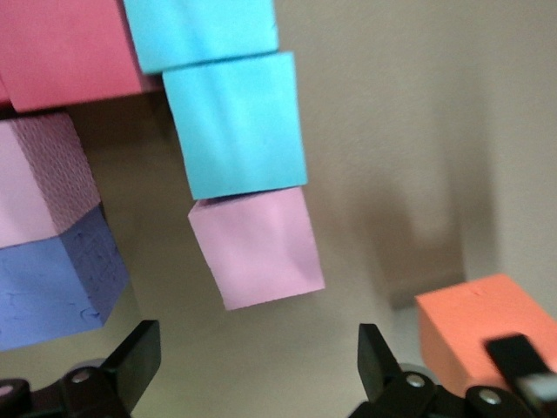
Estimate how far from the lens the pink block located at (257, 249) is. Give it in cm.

17.9 cm or so.

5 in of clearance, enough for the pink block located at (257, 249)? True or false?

true

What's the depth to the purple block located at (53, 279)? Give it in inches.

About 7.2 in from the camera.

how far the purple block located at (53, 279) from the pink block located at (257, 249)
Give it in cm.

roughly 11.4 cm

